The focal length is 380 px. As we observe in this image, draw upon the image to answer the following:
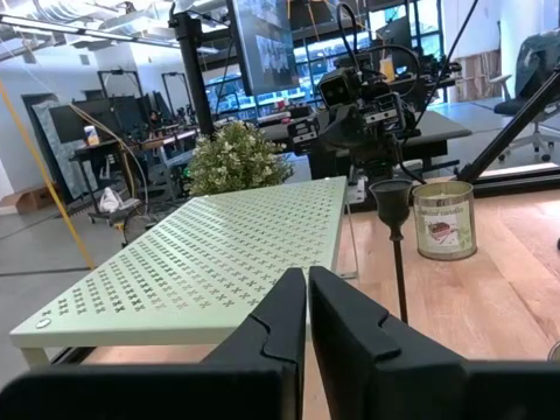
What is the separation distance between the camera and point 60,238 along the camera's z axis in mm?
4098

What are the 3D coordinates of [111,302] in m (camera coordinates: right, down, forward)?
(-0.119, 0.066, 0.261)

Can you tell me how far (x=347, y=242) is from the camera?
2.059 feet

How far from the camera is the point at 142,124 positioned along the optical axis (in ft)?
15.46

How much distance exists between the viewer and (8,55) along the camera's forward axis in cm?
435.2

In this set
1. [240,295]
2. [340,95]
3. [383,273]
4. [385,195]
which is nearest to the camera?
[240,295]

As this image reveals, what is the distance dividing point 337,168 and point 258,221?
0.78 m

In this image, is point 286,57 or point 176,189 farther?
point 176,189

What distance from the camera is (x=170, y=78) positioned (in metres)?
5.09

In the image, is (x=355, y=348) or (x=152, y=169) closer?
(x=355, y=348)

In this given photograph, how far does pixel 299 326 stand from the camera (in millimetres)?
70

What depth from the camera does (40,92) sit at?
185.96 inches

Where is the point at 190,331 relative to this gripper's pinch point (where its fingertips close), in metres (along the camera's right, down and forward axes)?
(-0.058, 0.050, 0.104)

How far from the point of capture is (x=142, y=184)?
442.7 centimetres

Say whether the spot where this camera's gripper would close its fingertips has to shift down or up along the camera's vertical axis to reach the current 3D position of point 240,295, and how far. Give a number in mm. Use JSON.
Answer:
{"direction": "down", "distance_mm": 34}

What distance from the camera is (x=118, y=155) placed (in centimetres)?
430.9

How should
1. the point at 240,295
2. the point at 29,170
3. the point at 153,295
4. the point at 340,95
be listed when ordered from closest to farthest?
the point at 240,295
the point at 153,295
the point at 340,95
the point at 29,170

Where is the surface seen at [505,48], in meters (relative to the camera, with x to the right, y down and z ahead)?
(2.362, -1.692, 4.018)

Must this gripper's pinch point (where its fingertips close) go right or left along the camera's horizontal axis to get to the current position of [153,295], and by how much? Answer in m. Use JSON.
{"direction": "left", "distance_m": 0.095}

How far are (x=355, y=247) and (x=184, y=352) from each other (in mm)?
303

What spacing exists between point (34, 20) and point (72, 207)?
2413mm

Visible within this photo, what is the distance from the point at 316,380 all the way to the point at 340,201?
176mm

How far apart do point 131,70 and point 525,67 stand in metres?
4.53

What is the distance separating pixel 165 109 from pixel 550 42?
4304 mm

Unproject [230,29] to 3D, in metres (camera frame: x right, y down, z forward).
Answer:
(-0.140, -0.508, 1.061)

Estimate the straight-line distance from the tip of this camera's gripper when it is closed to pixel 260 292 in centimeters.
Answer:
13.5

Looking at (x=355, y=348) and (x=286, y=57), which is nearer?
(x=355, y=348)
